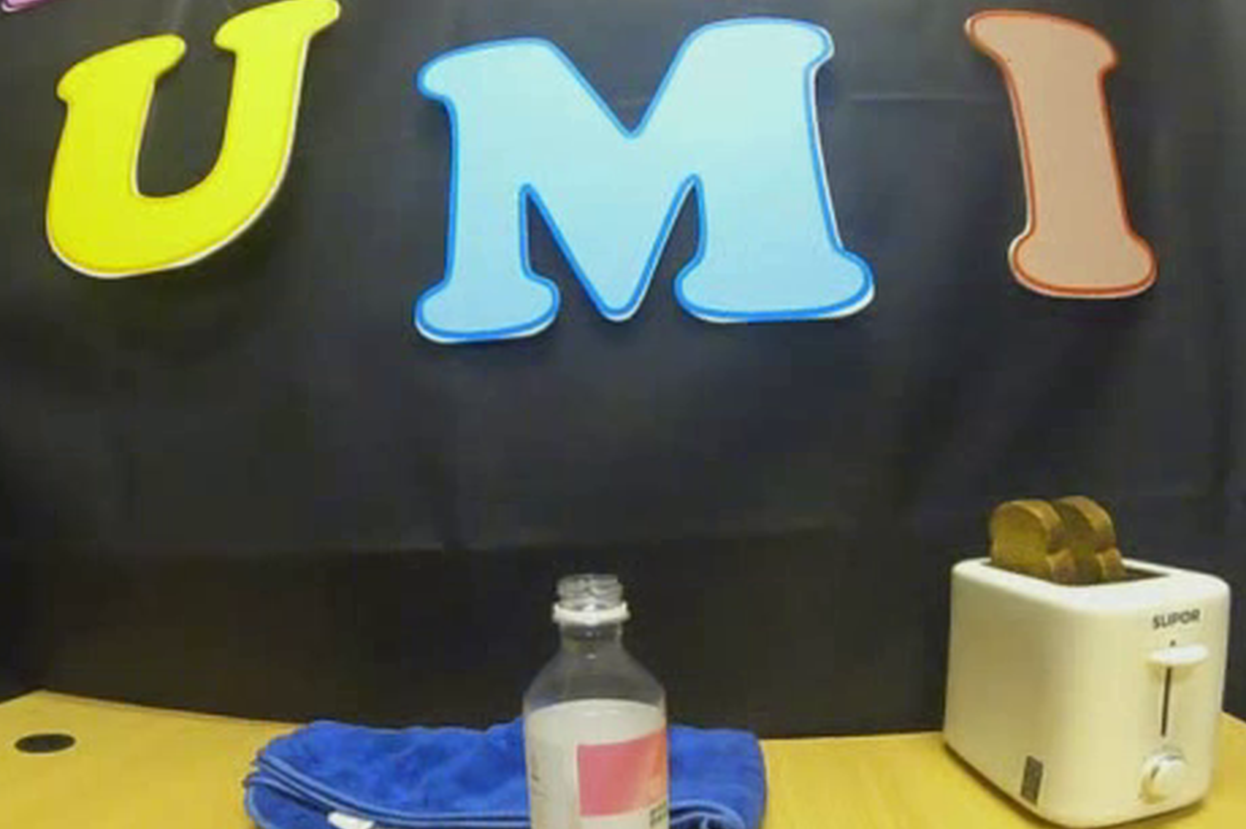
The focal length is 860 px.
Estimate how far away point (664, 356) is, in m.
0.579
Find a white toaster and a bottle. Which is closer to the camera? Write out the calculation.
White toaster: at (1084, 659), depth: about 38.0 cm
Bottle: at (591, 700), depth: about 30.8 cm
Compare the depths: 30.8 < 38.0
Answer: bottle
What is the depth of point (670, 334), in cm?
57.8
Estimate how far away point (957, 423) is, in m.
0.549
